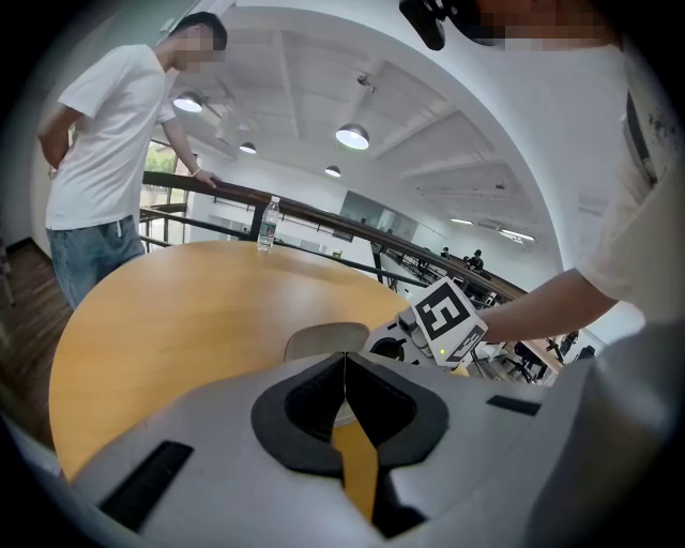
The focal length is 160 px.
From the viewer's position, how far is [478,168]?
2805 millimetres

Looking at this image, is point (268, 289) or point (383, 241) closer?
point (268, 289)

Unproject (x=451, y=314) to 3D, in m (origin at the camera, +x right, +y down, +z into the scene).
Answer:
(0.114, 0.043, 0.150)

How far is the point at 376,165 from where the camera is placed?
16.755ft

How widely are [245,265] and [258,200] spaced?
398 mm

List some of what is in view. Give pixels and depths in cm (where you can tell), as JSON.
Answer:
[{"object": "water bottle", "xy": [267, 226]}, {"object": "railing", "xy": [321, 218], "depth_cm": 78.1}, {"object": "case lid", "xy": [323, 340], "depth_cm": 25.8}]

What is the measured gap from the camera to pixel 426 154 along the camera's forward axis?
3549mm

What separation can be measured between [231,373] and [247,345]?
59 mm

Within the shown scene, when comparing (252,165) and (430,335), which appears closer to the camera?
(430,335)

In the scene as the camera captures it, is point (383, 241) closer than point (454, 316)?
No

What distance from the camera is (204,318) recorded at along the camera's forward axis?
0.791ft

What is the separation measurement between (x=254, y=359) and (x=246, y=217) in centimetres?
599.1

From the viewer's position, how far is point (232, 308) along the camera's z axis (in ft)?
0.972

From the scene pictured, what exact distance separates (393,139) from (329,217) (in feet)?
14.958

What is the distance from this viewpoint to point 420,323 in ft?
0.580

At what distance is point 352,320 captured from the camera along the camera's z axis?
42.0 cm

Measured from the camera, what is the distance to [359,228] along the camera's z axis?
0.836 meters

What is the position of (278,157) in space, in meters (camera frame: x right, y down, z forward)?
(-2.263, -4.069, 4.727)
